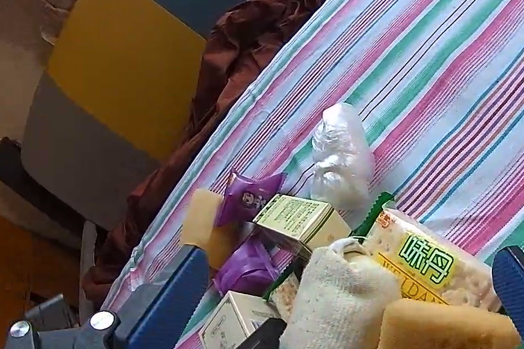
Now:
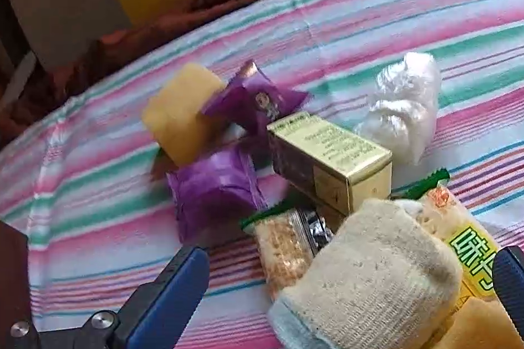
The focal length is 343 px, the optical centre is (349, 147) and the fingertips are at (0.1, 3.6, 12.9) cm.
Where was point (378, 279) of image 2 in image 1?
[319, 308]
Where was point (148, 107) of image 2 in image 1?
[182, 236]
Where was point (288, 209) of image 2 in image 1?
[289, 273]
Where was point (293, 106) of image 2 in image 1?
[274, 191]
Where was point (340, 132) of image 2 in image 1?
[298, 202]
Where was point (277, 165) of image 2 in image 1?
[276, 243]
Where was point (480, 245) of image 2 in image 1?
[422, 247]
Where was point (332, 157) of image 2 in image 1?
[290, 227]
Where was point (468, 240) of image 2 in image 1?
[412, 246]
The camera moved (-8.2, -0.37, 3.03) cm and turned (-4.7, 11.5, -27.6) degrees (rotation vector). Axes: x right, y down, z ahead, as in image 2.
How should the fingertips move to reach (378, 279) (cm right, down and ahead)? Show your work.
Match in image 1: (319, 308)
Lens distortion: large, but it mostly cancels out here
With the camera's turn undone = (319, 308) rotated by (4.7, -11.5, 27.6) degrees = (184, 235)
Parallax in x = 184 - 378 = -194 px
Pixels from centre = 184 - 349 = -165 px
Depth = (focal length * move right - pixels from centre * move ahead) / parallax = (343 * (-8.2) - (-165) * 3.03) / (-194) = (-2812.6 - (-499.95)) / (-194) = -2312.65 / (-194) = 11.9 cm
Right of the camera ~ 1.1 cm
Down from the camera ~ 4.9 cm
From the fingertips = (right, down, depth) - fingertips = (1.1, 4.9, 11.9) - (0.1, 3.6, 12.9) = (1.0, 1.3, -1.0) cm
Is that point where the fingertips would close? yes
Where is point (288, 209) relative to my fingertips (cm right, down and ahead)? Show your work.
Match in image 1: (289, 273)
Lens distortion: small
With the camera's turn undone = (289, 273) rotated by (4.7, -11.5, 27.6) degrees = (170, 190)
Parallax in x = 170 - 288 = -118 px
Pixels from centre = 170 - 349 = -179 px
Depth = (focal length * move right - pixels from centre * move ahead) / parallax = (343 * (-8.2) - (-179) * 3.03) / (-118) = (-2812.6 - (-542.37)) / (-118) = -2270.23 / (-118) = 19.2 cm
Right of the camera = (x - centre x) * depth / focal length = (288 - 349) * 19.2 / 343 = -3.4 cm
Down from the camera = (y - centre y) * depth / focal length = (209 - 147) * 19.2 / 343 = 3.5 cm
From the fingertips = (right, down, depth) - fingertips = (-3.4, 3.5, 19.2) - (0.1, 3.6, 12.9) = (-3.5, -0.1, 6.3) cm
Is that point where the fingertips would close? no
